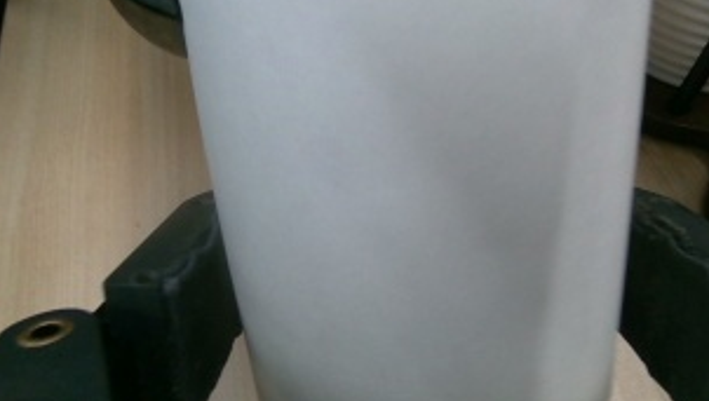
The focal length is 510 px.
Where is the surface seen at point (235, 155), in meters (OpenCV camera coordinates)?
(-0.015, -0.006, 0.065)

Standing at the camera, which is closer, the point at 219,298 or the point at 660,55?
the point at 219,298

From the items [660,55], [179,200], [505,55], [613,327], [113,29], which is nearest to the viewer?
[505,55]

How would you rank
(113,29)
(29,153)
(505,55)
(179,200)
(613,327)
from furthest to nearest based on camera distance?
(113,29)
(29,153)
(179,200)
(613,327)
(505,55)

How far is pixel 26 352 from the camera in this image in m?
0.064

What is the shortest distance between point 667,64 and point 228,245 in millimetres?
177

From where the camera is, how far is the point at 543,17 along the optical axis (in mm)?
51

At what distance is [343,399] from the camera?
2.77 inches

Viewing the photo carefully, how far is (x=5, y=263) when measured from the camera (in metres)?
0.215

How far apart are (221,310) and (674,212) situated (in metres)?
0.076

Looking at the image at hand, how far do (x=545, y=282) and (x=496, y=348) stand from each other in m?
0.011

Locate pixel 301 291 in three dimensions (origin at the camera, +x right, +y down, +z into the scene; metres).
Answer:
(-0.007, 0.012, 0.067)

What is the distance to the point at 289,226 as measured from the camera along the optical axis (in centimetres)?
6.4

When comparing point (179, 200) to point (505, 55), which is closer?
point (505, 55)

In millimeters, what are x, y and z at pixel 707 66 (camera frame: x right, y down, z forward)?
(115, -44, 158)

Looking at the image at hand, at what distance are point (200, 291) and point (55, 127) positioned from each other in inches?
8.45

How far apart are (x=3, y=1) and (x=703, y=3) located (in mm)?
362

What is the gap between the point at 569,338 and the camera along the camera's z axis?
0.225 ft

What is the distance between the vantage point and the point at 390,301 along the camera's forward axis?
0.063 meters

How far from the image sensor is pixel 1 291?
0.209 metres

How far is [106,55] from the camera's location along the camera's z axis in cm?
26.7

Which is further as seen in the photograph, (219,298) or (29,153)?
(29,153)
